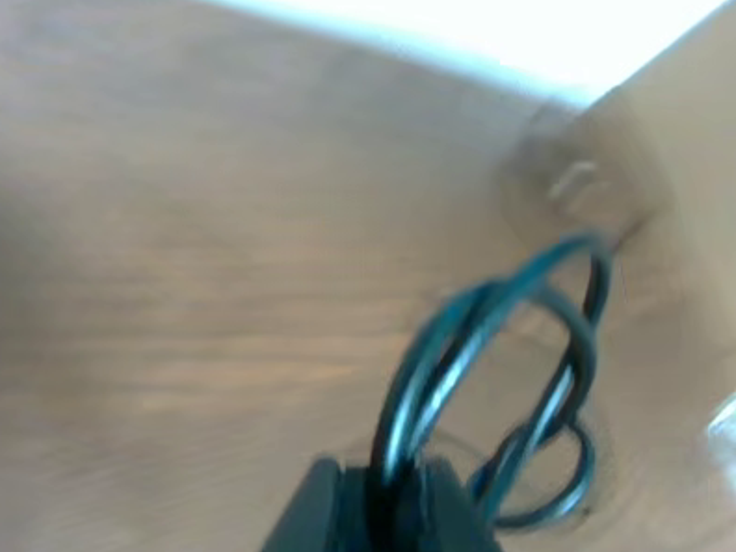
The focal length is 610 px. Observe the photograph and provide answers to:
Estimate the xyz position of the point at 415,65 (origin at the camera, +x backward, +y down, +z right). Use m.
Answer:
(-0.595, -0.207, 0.047)

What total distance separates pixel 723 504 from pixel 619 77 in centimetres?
61.7

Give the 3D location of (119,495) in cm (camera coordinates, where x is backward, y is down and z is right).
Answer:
(-27.8, 10.1, -11.4)

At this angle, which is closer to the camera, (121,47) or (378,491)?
(378,491)

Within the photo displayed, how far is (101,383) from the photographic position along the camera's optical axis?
29.5 cm

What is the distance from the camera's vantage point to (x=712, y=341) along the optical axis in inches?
29.14

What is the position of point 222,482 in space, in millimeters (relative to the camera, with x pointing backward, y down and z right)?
(-309, 105, -74)

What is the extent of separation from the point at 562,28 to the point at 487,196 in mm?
307

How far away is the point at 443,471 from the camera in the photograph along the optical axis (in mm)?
86

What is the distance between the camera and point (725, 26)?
0.801 m

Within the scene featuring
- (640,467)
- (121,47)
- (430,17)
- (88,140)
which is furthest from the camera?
(430,17)

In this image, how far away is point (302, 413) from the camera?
0.353m

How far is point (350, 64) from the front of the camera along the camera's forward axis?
532 mm

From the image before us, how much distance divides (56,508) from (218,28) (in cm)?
34.1

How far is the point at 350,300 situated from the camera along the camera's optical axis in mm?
414

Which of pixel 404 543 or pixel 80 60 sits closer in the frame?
pixel 404 543

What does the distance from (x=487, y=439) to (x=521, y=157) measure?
33.4cm

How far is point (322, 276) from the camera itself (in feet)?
1.339

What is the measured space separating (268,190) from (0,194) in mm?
159

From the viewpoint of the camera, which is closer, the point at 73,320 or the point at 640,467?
the point at 73,320

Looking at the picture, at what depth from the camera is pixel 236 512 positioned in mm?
307

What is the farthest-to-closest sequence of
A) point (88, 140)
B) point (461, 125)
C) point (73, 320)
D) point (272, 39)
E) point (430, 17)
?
point (430, 17) > point (461, 125) > point (272, 39) > point (88, 140) > point (73, 320)

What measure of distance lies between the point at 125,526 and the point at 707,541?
1.712ft
